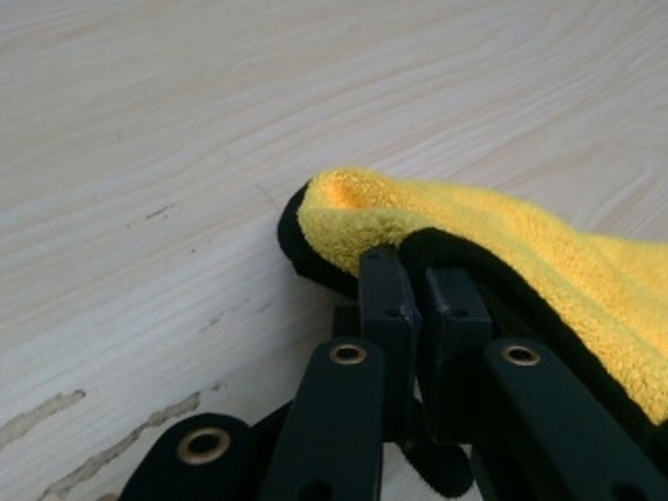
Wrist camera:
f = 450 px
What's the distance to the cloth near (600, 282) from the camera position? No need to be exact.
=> approximately 19 cm
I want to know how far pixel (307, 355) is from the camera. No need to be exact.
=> approximately 17 cm
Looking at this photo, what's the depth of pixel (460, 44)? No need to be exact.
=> approximately 30 cm
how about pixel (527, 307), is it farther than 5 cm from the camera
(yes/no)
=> yes
